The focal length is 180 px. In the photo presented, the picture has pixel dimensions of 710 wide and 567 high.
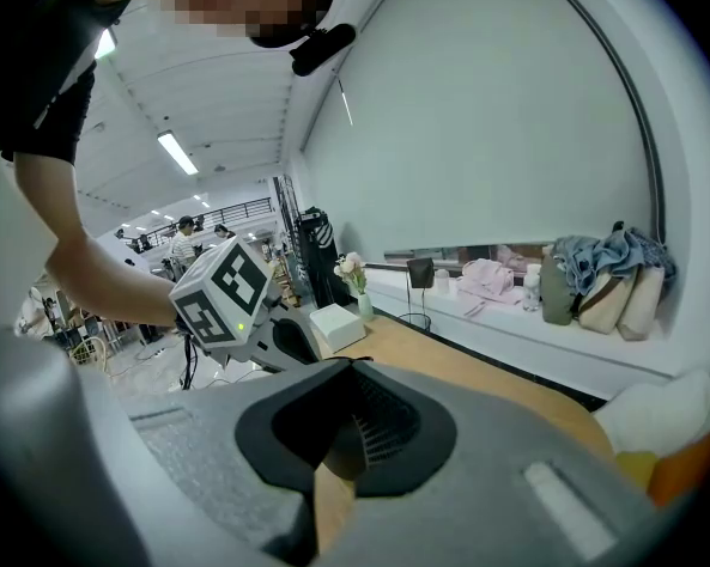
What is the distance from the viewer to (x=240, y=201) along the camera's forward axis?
4.243 meters

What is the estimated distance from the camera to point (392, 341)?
58.6 centimetres

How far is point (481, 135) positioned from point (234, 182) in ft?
13.839

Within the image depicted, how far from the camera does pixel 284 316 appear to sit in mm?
222

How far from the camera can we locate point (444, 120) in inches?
27.06

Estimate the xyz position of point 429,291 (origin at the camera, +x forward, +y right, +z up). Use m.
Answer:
(1.044, 0.446, -0.050)

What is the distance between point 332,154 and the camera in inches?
71.22

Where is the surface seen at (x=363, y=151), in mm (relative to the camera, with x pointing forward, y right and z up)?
(1345, 74, 1149)

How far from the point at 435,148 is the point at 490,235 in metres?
0.571

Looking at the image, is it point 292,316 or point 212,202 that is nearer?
point 292,316

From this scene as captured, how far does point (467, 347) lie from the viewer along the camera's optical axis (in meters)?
0.847

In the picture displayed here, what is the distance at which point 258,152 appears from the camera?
8.617 ft

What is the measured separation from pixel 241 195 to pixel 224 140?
8.269 ft

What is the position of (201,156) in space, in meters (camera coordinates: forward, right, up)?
(2.039, -2.568, 2.080)

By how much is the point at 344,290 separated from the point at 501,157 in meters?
1.854

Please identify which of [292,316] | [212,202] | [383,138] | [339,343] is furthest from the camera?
[212,202]

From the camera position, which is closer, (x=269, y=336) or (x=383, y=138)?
(x=269, y=336)

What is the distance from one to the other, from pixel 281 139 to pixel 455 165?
3113mm

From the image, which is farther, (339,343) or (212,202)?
(212,202)

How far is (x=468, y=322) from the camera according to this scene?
0.803 metres

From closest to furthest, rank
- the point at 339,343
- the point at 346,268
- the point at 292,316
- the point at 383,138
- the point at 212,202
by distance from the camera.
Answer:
the point at 292,316, the point at 339,343, the point at 346,268, the point at 383,138, the point at 212,202

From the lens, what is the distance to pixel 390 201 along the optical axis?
131.3 cm

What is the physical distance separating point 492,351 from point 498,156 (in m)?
0.903
